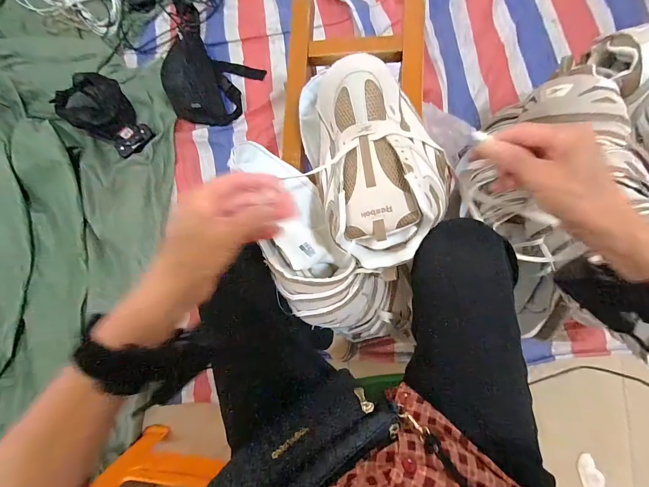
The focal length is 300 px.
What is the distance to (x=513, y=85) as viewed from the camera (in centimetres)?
77.5

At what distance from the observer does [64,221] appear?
81.5 centimetres

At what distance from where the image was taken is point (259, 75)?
0.864 metres

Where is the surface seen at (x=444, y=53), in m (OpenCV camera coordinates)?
(0.313, -0.493, 0.791)

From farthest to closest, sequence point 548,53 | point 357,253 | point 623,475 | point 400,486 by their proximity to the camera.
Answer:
point 548,53, point 623,475, point 357,253, point 400,486

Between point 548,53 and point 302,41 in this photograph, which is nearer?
point 302,41

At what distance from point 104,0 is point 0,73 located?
39.5 centimetres

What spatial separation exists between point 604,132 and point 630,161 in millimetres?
55

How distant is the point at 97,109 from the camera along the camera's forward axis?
81.6 centimetres

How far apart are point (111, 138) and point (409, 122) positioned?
2.769 ft

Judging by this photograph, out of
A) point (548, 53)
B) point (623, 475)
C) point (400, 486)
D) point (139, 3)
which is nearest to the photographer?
point (400, 486)

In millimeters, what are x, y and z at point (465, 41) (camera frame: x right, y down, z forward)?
(360, -516, 779)

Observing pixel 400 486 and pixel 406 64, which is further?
pixel 406 64

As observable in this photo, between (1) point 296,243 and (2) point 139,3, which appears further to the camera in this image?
(2) point 139,3

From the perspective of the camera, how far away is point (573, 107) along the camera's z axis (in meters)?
0.451

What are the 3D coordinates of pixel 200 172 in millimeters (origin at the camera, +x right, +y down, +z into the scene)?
(-349, -198, 855)

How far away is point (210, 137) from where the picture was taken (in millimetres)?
836

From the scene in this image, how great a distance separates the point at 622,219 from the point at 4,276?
4.090 ft

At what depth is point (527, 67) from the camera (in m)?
0.764

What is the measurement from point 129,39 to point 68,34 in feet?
0.629

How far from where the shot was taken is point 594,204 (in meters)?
0.229

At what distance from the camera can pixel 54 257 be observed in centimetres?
81.2

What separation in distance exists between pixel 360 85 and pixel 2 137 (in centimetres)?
98.4
